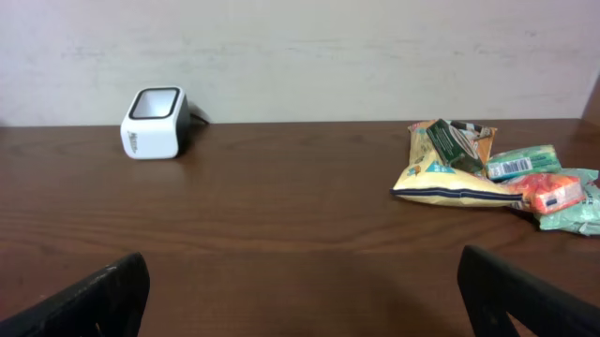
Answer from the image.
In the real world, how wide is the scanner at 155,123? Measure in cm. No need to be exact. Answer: 11 centimeters
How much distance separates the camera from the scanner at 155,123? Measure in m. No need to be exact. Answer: 0.48 meters
